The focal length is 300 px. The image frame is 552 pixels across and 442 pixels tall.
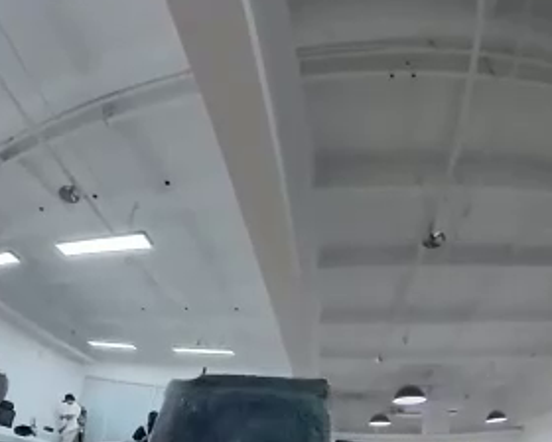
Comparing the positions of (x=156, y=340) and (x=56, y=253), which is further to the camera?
(x=156, y=340)

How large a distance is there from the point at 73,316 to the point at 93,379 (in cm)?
189.6

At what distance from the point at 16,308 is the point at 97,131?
4.760 meters

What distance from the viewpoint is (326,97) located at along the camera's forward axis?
260.4 cm

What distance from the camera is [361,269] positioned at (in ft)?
13.978

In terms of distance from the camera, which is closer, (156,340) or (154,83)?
(154,83)

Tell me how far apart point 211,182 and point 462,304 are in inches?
175.46

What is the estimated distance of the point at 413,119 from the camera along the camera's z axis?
8.817ft

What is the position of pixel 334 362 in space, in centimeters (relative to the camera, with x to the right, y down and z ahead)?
(148.0, 330.3, 662.1)

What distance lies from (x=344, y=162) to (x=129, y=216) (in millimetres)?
2809

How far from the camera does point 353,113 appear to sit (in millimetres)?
2703

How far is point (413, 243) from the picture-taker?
3.854 metres

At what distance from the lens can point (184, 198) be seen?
363.6 centimetres

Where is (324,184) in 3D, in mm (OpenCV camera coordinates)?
(486, -373, 3112)

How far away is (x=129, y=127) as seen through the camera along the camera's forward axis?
2.865m

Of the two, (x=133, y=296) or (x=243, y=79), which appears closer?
(x=243, y=79)

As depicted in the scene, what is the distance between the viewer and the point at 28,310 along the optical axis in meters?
4.939

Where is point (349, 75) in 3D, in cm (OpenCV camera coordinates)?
(55.8, -109.5, 225.9)

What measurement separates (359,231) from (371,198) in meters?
0.529

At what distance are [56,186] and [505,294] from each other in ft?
22.868

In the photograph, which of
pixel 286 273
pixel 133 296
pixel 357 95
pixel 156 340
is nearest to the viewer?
pixel 286 273

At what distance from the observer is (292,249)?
5.578 feet

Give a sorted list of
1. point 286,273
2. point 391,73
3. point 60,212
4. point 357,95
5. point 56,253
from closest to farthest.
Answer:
point 286,273 < point 391,73 < point 357,95 < point 60,212 < point 56,253
